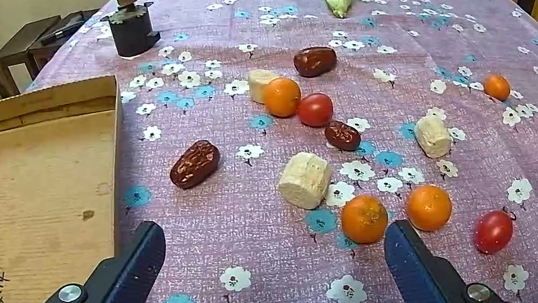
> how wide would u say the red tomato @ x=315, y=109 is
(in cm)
3.2 cm.
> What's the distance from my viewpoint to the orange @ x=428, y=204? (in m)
0.210 m.
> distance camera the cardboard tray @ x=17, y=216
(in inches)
8.5 in.
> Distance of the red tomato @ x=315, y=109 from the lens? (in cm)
29.1 cm.
